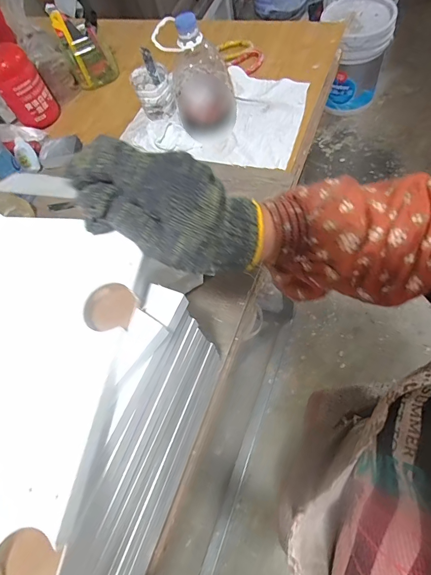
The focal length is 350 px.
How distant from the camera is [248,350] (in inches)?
48.57

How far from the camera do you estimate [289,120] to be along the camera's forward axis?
0.62 metres

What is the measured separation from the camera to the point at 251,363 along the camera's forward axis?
48.39 inches

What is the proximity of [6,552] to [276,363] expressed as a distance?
1.11m

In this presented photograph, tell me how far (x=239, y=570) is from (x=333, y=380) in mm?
636

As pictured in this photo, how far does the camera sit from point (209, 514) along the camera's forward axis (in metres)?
1.13

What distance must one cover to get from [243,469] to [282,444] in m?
0.15

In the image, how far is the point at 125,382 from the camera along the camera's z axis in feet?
0.75

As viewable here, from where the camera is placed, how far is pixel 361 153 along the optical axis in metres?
1.64

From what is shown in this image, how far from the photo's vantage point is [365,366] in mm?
1223

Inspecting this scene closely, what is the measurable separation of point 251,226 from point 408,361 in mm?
1167

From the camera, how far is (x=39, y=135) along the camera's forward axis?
0.71m

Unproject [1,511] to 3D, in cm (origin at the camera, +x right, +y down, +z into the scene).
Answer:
(-11.1, 11.6, 18.3)

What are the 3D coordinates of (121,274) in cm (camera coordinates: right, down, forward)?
(-6.3, -0.8, 23.8)

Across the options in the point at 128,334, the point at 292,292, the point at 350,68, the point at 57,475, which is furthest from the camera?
the point at 350,68

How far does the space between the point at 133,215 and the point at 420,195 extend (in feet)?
0.71

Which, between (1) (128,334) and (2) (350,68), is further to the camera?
(2) (350,68)

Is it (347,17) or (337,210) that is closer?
(337,210)

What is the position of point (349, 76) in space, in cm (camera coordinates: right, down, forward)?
(60.8, -95.8, 160.1)

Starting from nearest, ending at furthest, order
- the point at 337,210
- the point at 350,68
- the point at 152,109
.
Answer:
the point at 337,210 < the point at 152,109 < the point at 350,68

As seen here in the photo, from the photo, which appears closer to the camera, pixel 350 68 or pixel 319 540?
pixel 319 540

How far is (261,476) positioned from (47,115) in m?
1.16

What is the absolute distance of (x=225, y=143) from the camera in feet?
2.06
